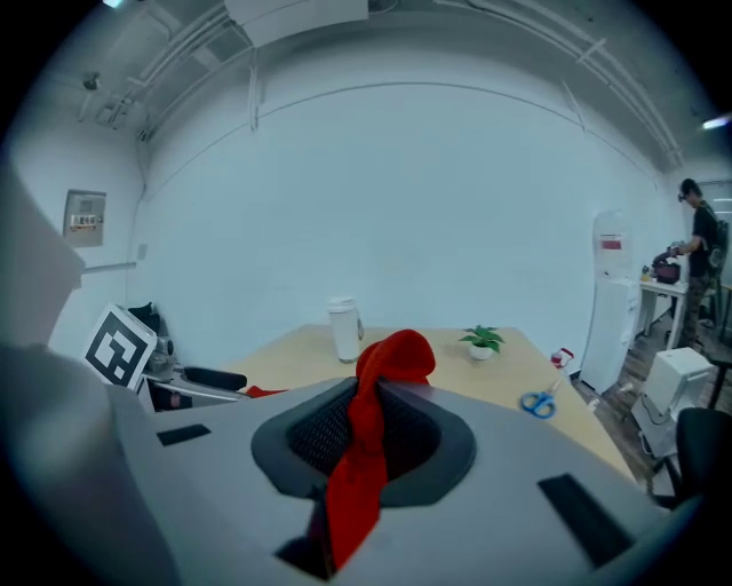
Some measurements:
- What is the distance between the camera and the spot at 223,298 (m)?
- That's 0.966 metres.
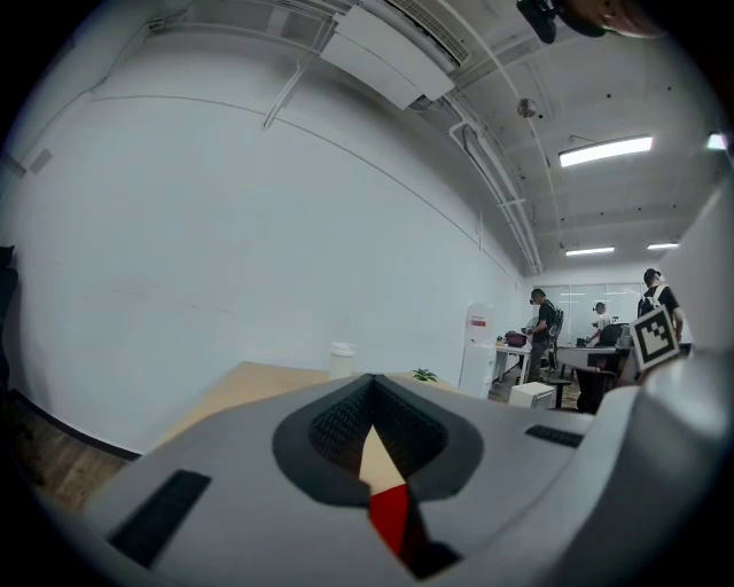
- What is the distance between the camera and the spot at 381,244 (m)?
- That's 1.146 metres.
